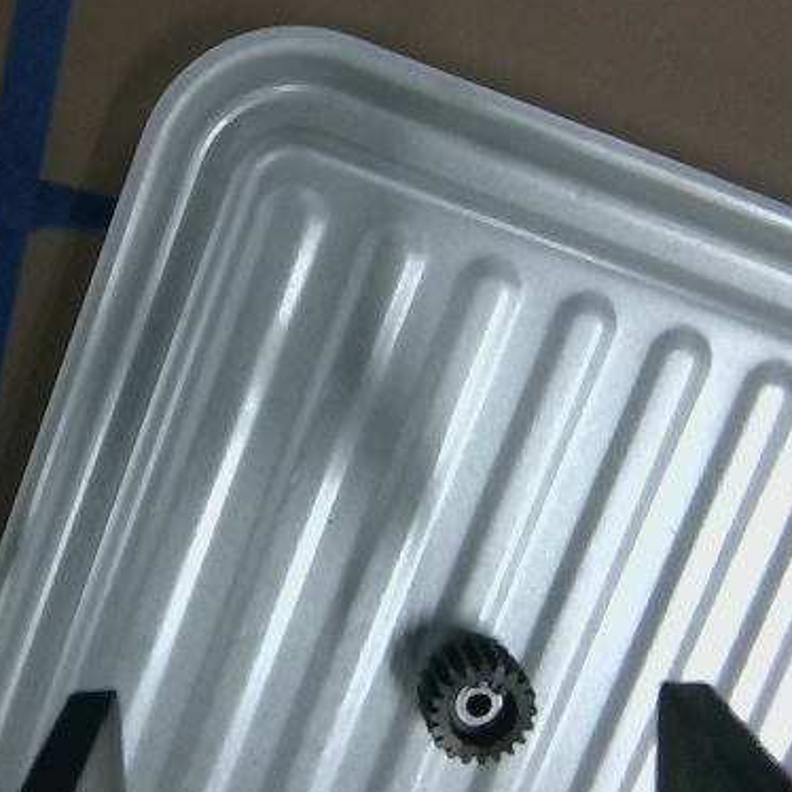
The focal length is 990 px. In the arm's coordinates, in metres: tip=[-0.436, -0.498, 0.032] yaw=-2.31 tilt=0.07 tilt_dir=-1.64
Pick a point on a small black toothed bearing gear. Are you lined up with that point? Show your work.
Small black toothed bearing gear: pixel (479, 704)
Going straight down, the gripper lands at: (359, 639)
Gap right in the image ≈ 0.023 m
Gap up in the image ≈ -0.012 m
Image right, in the arm's axes = (cos(yaw), sin(yaw)) = (cos(-2.31), sin(-2.31)) = (-0.674, -0.739)
Image up, in the arm's axes = (-sin(yaw), cos(yaw)) = (0.739, -0.674)
Move = gap right × image right + gap up × image up = 0.023 × (-0.674, -0.739) + (-0.012) × (0.739, -0.674) = (-0.024, -0.009) m
New position = tip + move = (-0.436, -0.498) + (-0.024, -0.009) = (-0.460, -0.507) m
Distance to move = √((-0.024)² + (-0.009)²) = 0.026 m
Lined up (within 0.02 m)? 0.026 ≥ 0.02, so no
